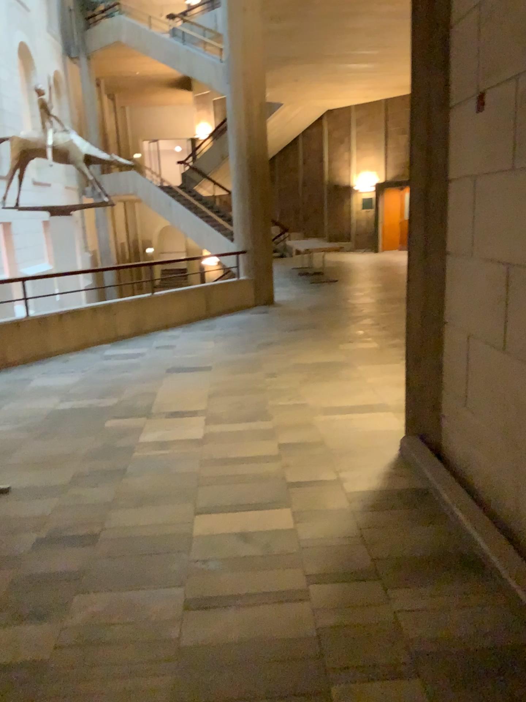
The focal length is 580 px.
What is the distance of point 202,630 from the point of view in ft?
7.07

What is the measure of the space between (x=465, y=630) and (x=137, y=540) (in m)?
1.49

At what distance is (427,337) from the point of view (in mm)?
3520

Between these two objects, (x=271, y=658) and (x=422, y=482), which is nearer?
(x=271, y=658)

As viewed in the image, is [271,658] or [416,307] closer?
[271,658]

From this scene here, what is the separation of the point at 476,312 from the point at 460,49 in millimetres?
1330

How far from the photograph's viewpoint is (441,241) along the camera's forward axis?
10.8ft

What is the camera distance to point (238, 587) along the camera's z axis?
94.1 inches

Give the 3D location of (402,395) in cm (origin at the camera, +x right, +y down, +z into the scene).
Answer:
(107, 35, 448)

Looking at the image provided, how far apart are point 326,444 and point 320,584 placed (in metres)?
1.46

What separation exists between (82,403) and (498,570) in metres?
3.50

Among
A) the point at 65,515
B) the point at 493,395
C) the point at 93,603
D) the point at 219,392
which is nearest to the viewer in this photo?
the point at 93,603

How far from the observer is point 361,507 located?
2975mm

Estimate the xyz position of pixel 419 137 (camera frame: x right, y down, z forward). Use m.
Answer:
(0.87, -1.19, 3.25)

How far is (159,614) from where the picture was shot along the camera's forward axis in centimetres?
225

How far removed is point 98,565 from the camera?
258cm

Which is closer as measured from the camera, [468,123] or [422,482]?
[468,123]

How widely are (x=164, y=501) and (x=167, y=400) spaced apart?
5.72 ft

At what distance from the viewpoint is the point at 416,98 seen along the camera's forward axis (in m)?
3.23

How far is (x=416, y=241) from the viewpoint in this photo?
3.44 m

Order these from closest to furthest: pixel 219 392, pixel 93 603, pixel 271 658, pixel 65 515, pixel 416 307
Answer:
pixel 271 658
pixel 93 603
pixel 65 515
pixel 416 307
pixel 219 392

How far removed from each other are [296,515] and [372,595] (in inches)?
27.4

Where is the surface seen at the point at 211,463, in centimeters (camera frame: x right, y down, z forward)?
(-33, 70, 357)
